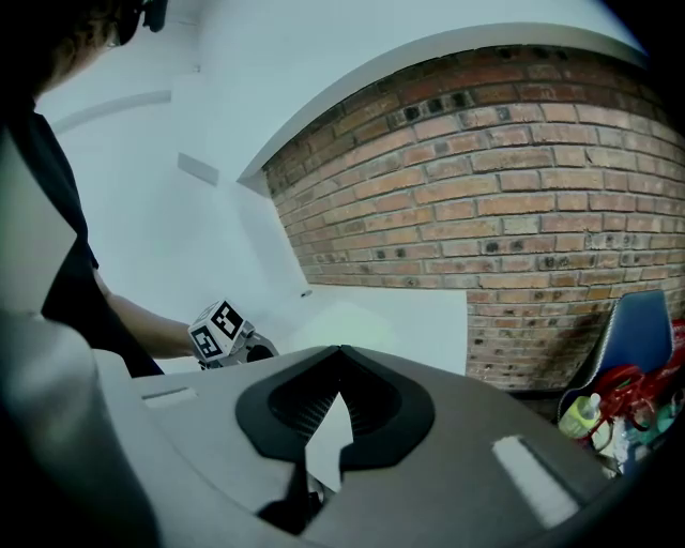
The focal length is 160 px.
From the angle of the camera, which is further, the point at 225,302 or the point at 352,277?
the point at 352,277

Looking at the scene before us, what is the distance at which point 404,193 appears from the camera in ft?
1.47

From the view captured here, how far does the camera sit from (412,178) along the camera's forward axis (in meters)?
0.41

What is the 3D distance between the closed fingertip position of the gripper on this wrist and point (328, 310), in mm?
557

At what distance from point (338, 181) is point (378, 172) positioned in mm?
154

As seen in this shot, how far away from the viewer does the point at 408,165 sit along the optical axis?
1.318 feet

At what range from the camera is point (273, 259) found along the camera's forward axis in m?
0.81

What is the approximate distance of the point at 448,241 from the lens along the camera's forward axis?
1.436 ft

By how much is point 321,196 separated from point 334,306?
453 millimetres

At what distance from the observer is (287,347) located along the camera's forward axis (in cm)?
51.5

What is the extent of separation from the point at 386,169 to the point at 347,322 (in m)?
0.52

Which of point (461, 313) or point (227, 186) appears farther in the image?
point (227, 186)

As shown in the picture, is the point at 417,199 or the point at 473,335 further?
the point at 473,335

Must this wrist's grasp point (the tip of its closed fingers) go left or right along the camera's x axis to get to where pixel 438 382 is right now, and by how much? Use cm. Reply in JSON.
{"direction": "right", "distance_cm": 5.0}

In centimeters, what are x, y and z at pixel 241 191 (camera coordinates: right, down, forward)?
(-50.3, -37.6, 67.3)

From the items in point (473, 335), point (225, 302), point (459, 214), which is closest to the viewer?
point (225, 302)

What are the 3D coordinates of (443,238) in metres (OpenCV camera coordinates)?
(0.306, -0.090, 0.444)

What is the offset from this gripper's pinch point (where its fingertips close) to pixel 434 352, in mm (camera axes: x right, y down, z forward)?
(223, 151, 224)

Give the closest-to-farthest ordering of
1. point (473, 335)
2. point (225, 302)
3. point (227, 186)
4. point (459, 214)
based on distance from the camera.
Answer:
point (225, 302), point (459, 214), point (473, 335), point (227, 186)

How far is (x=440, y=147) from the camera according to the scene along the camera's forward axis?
331 mm

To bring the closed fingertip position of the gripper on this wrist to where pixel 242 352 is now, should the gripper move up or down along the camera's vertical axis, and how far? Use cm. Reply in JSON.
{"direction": "down", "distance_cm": 9.9}

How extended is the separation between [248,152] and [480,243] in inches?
34.19

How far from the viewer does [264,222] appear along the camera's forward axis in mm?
770

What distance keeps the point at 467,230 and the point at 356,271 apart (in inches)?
17.49

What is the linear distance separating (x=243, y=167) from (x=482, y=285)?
101.4 centimetres

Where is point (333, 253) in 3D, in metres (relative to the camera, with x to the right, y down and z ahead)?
(-0.047, -0.065, 0.725)

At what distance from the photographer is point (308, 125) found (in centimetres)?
48.3
